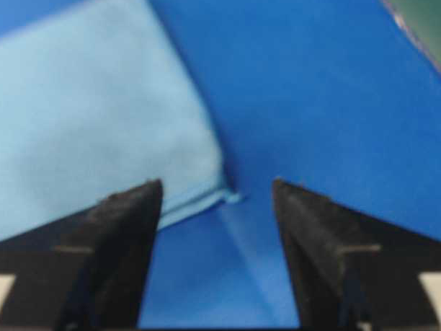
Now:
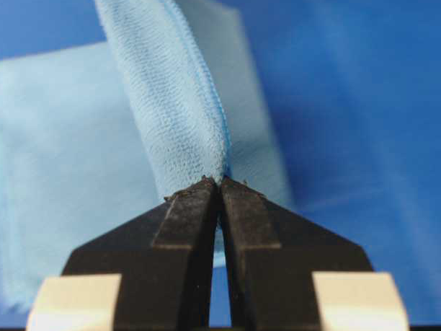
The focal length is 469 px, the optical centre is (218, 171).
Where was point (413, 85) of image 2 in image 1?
[230, 64]
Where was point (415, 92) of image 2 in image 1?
[233, 70]
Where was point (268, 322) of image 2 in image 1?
on the gripper
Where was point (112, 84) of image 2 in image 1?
out of view
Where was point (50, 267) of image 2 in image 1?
out of view
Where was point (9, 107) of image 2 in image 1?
out of view
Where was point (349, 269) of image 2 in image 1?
on the gripper
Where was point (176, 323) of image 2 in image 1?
on the gripper
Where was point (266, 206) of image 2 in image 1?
on the gripper
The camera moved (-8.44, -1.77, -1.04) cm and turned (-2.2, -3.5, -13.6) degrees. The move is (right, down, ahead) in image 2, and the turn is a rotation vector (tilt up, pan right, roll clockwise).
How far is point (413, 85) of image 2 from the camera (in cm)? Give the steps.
Match in image 1: (230, 64)
Lens distortion: small
Without the rotation = (230, 64) rotated by (2.2, 3.5, 13.6) degrees = (286, 54)
Parallax in x = 286 - 413 = -127 px
Pixels from centre = 286 - 218 = 68 px
Depth = (focal length × move right - pixels from centre × move ahead) / parallax = (469 × (-8.44) - 68 × (-1.04)) / (-127) = (-3958.36 - (-70.72)) / (-127) = -3887.64 / (-127) = 30.6 cm
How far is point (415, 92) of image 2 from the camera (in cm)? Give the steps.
Match in image 1: (233, 70)
Lens distortion: small
Without the rotation = (233, 70) rotated by (2.2, 3.5, 13.6) degrees = (288, 60)
Parallax in x = 288 - 415 = -127 px
Pixels from centre = 288 - 218 = 70 px
Depth = (focal length × move right - pixels from centre × move ahead) / parallax = (469 × (-8.44) - 70 × (-1.04)) / (-127) = (-3958.36 - (-72.8)) / (-127) = -3885.56 / (-127) = 30.6 cm
